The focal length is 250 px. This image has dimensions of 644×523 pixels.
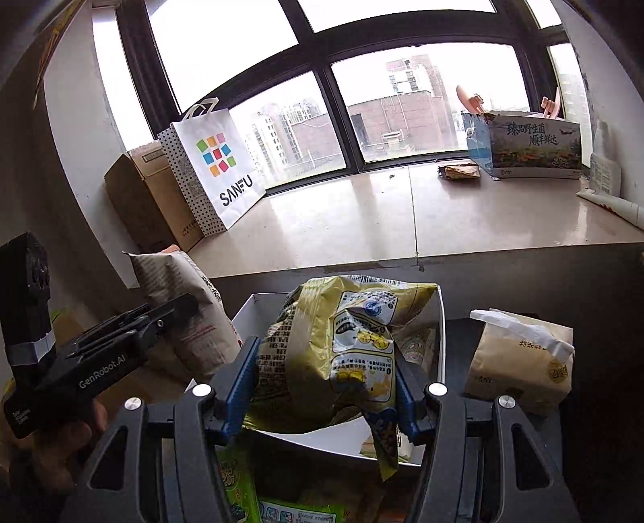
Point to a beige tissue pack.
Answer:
(523, 361)

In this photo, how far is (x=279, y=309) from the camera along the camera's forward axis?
38.8 centimetres

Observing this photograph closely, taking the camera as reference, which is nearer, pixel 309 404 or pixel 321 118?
pixel 309 404

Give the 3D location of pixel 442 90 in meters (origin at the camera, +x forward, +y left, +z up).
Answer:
(0.539, -0.397, 0.597)

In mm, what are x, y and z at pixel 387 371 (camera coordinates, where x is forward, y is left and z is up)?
(85, -26, -34)

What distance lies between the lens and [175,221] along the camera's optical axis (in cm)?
67.1

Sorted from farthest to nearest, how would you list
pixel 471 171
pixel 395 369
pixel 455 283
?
pixel 471 171 > pixel 455 283 > pixel 395 369

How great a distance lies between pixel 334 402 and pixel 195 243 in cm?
79.3

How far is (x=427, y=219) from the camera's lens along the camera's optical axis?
0.388m

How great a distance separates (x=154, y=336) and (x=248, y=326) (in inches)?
9.81

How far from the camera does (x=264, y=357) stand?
0.325 ft

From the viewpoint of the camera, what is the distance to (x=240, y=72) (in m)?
0.643

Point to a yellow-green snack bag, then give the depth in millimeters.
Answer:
[329, 346], 93 millimeters

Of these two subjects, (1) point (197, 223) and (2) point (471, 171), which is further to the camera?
(1) point (197, 223)

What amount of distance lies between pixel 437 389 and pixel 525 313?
0.371 metres

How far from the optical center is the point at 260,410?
0.100m

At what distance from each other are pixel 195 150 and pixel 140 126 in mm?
505

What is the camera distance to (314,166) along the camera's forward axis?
862mm

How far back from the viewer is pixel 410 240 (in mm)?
352
